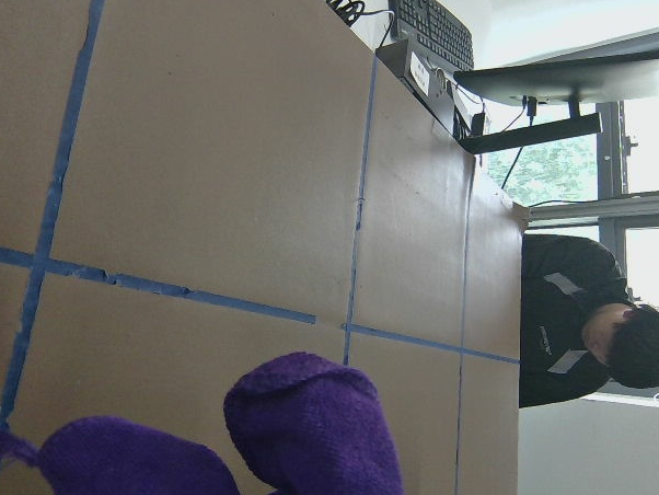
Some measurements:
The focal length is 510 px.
Where along the depth axis is the point at 543,102, counting from the camera in centimetres? Digits only.
107.4
Please determine whether the point at 443,19 is closer to the camera than the point at 157,205. Yes or no?
No
What depth does the camera see the point at 215,137 at in centimetres? Digits only.
48.4
Tell me the distance between the camera and the point at 431,8. Measure in centimetres. Digits only.
115.9
Say how far the point at 566,206 is from the point at 443,19. Measure in centimetres. Digits only.
57.2
